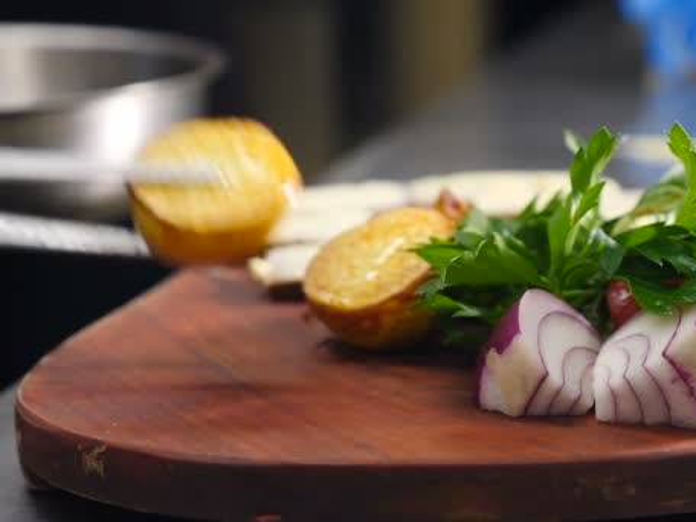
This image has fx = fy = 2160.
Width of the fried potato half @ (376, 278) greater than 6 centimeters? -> no
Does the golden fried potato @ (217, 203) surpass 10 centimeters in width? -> no
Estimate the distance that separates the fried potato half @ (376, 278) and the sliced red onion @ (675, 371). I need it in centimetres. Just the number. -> 13.0
